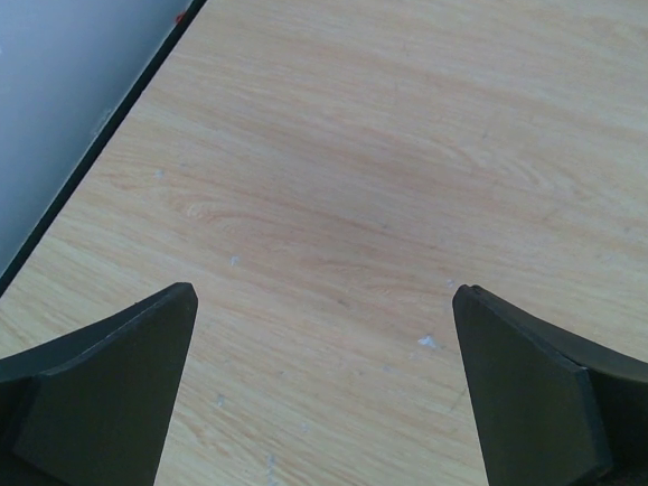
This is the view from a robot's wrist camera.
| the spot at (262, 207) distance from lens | 32.3 centimeters. |
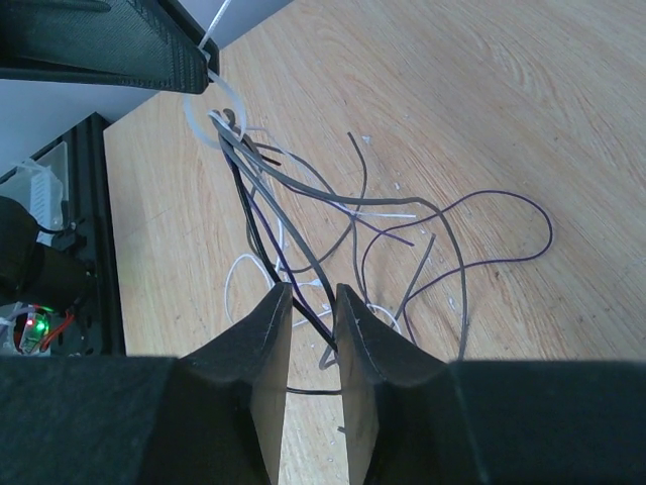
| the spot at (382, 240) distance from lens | 34.0 centimeters. |
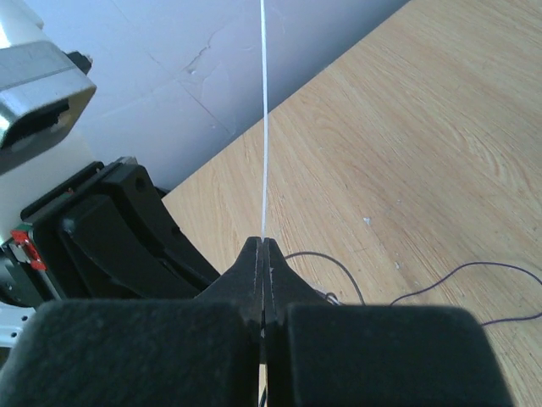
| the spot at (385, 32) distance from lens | 52.7 centimeters. |
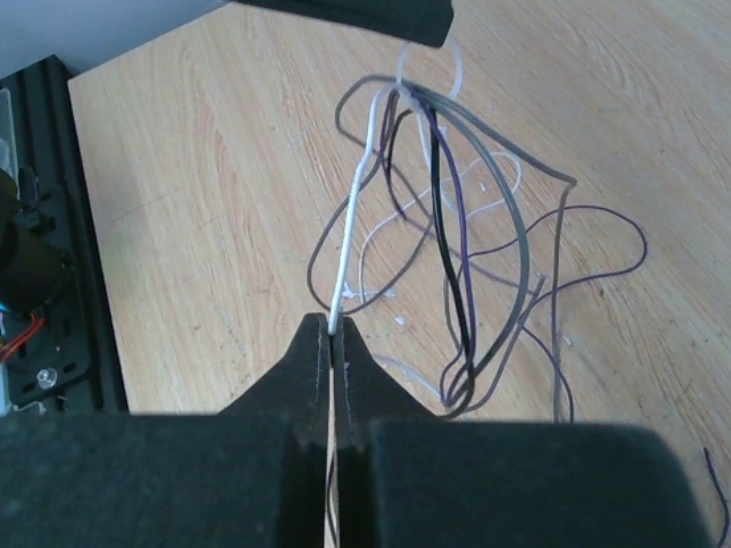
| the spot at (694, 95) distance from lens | 40.1 centimeters. |
